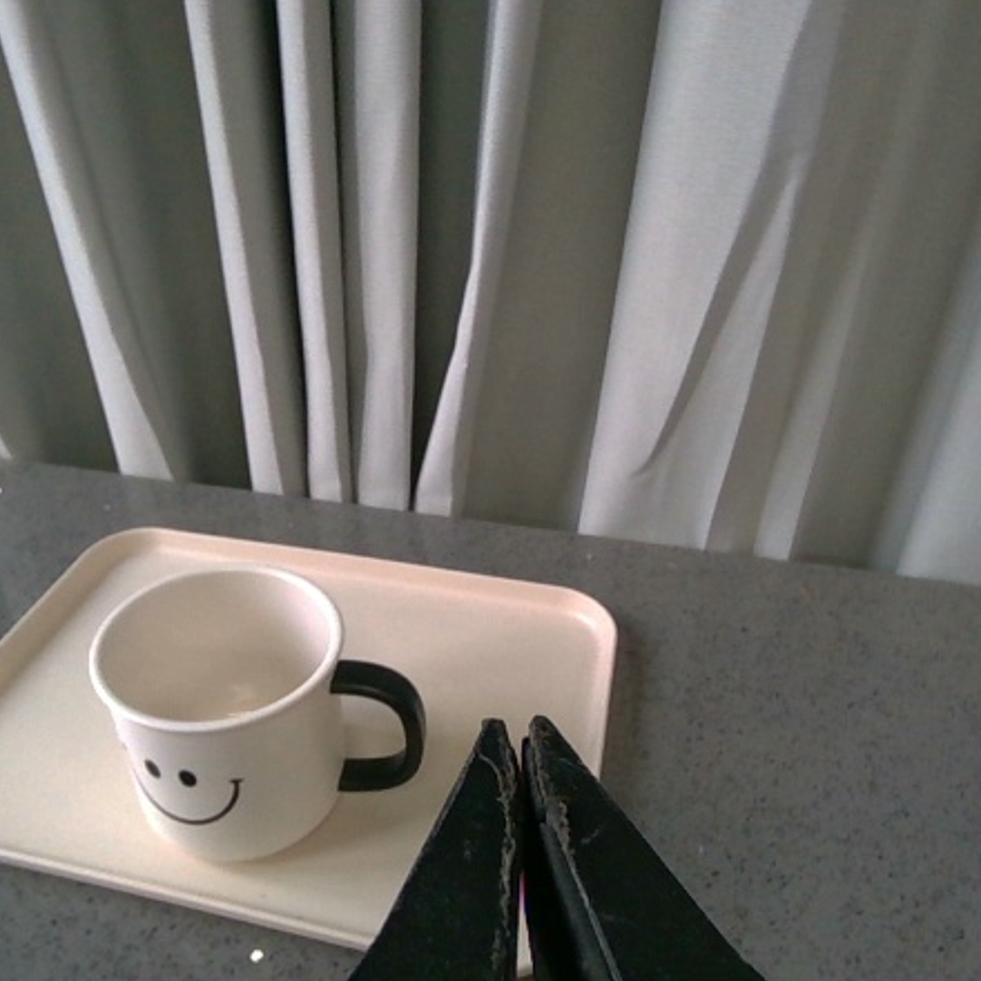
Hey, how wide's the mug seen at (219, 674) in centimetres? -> 8.8 centimeters
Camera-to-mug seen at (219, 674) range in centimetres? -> 39.7 centimeters
